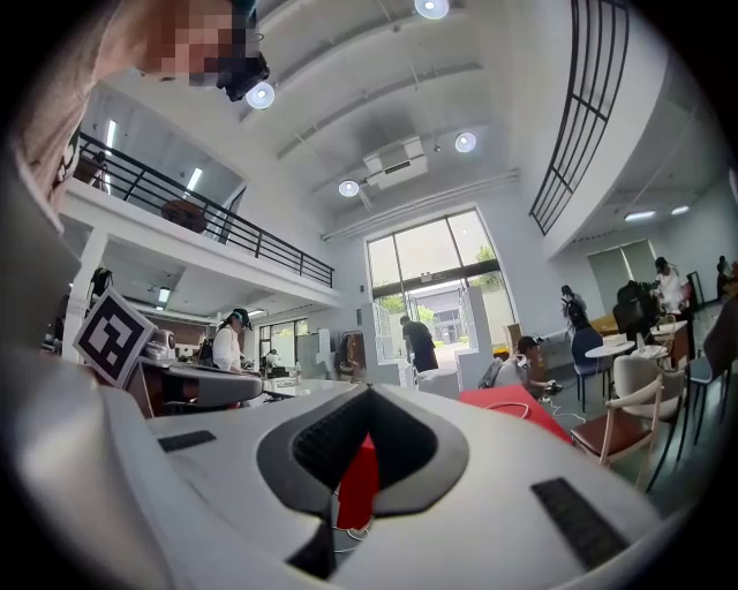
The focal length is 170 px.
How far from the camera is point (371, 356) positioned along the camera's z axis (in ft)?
10.184

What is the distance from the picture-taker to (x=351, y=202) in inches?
206.45

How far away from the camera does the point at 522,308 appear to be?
309.1 centimetres

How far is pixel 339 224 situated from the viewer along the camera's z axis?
545.2cm

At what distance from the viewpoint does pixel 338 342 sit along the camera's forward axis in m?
4.685

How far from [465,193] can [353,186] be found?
2947 millimetres

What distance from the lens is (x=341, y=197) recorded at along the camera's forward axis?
5035mm

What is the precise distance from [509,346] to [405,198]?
452.7cm

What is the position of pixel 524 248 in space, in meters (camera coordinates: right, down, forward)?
(3.690, -1.091, 3.271)

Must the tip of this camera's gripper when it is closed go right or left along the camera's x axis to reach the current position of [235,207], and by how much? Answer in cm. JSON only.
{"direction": "left", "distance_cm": 285.3}

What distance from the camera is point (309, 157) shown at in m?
3.632

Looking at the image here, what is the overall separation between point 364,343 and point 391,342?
92.1 cm

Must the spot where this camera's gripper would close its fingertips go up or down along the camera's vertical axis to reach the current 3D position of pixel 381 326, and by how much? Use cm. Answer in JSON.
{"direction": "down", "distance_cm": 62.0}

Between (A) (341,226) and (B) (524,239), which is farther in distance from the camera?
(A) (341,226)

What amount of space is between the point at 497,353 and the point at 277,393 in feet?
13.307

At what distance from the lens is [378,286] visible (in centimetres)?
500.4

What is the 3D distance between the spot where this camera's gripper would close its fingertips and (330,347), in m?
4.938

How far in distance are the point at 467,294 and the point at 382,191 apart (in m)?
3.990

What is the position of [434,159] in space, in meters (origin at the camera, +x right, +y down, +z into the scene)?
(1.759, -3.636, 3.858)

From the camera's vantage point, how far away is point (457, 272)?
4098 millimetres

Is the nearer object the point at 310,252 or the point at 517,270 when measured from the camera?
the point at 517,270

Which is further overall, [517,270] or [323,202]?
[323,202]

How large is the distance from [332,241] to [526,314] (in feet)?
18.627

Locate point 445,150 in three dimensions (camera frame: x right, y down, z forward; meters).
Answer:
(2.008, -3.770, 3.580)

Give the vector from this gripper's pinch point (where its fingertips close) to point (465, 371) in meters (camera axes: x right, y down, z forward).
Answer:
(1.683, 1.298, 2.559)
